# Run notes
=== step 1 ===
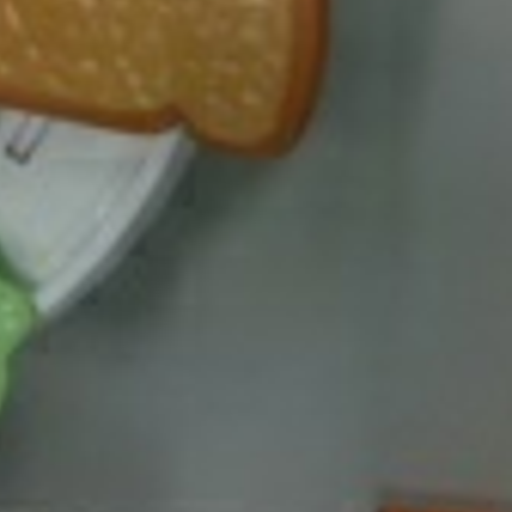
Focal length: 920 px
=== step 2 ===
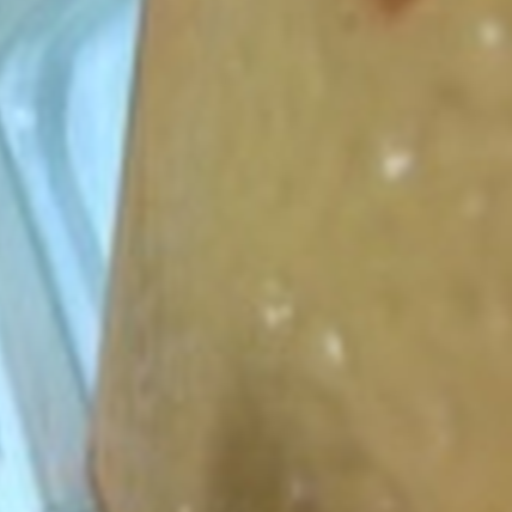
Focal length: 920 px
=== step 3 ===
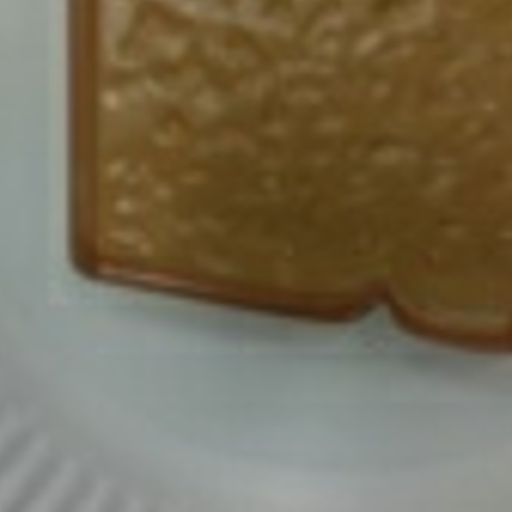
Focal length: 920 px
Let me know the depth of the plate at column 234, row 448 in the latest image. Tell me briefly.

I'd estimate 18.2 cm.

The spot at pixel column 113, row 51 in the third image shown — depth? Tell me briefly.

Approximately 14.6 cm.

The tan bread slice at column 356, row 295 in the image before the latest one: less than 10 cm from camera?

Yes

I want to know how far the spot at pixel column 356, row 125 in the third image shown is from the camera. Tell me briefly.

Its depth is about 14.0 cm.

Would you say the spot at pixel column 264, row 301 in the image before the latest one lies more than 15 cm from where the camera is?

No

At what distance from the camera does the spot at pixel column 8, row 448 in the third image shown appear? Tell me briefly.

Roughly 18.3 cm from the viewpoint.

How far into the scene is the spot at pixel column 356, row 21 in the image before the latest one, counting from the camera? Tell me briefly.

About 5.8 cm from the camera.

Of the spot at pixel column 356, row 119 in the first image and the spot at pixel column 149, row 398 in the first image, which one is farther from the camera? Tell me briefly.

My answer is the spot at pixel column 149, row 398 in the first image.

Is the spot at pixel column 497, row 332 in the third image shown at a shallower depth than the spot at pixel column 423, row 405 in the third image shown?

Yes

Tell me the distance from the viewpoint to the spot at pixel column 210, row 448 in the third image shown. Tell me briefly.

That's 18.3 cm.

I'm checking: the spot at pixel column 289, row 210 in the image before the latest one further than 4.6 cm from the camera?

Yes

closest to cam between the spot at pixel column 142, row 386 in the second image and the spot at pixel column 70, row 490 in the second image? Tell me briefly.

The spot at pixel column 142, row 386 in the second image is nearer the lens.

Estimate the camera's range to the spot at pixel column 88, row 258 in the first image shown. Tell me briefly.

Depth: 23.0 cm.

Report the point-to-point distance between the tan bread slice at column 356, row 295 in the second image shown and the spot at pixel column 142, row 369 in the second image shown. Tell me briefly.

About 4.5 cm.

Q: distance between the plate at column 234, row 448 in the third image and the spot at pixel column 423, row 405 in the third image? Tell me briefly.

3.8 cm or so.

